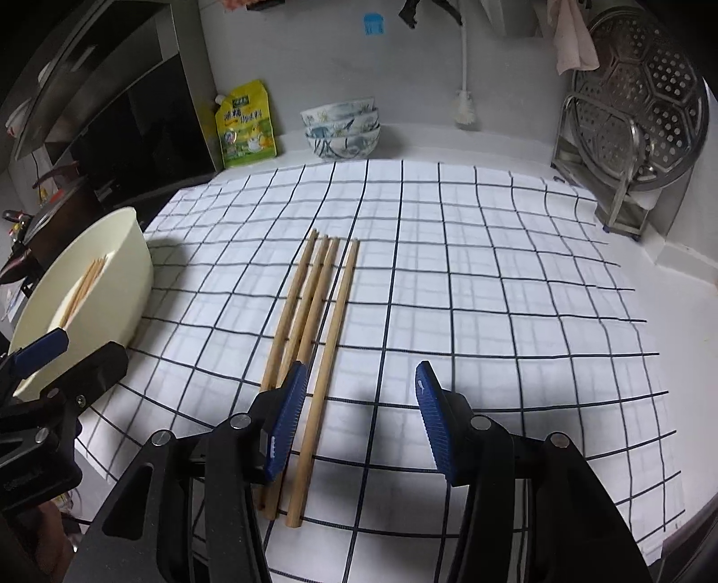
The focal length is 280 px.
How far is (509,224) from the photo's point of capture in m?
0.263

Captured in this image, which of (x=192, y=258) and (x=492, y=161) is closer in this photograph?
(x=192, y=258)

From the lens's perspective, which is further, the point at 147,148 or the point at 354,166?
the point at 147,148

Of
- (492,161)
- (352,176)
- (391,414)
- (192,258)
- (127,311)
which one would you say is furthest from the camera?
(492,161)

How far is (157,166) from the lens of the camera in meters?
0.449

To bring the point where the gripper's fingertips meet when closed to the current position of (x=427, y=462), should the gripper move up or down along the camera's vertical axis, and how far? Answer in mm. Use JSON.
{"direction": "down", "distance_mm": 51}

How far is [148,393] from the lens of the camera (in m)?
0.170

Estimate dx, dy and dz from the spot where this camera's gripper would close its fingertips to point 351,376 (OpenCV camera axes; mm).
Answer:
(-7, 9, 45)

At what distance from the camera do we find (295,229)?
287mm

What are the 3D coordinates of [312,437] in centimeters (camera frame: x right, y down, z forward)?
(-2.8, 7.7, 14.7)

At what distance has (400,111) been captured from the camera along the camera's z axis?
397mm

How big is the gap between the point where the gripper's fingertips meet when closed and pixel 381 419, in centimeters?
4.1

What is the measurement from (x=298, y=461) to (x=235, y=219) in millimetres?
298

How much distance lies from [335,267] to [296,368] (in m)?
0.144

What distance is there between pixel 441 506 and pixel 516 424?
6.8 cm

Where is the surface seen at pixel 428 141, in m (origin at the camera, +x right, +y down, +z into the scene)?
(0.122, -0.297, 0.426)

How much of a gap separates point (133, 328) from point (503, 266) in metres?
0.359

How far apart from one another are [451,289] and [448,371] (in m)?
0.073

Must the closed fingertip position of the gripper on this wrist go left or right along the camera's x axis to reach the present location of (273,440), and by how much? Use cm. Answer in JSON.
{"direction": "left", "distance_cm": 2.6}

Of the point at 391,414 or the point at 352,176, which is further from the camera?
the point at 352,176

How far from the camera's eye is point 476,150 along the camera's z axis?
1.356 ft

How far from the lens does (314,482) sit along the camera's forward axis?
0.131 m

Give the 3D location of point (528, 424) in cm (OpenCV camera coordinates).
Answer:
(10.4, 7.4, 13.7)

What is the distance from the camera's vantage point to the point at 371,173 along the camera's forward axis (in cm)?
33.1

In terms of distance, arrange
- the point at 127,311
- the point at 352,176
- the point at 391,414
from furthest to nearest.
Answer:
the point at 352,176 → the point at 127,311 → the point at 391,414

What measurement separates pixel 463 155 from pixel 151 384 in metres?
0.534

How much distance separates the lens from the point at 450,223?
0.270 m
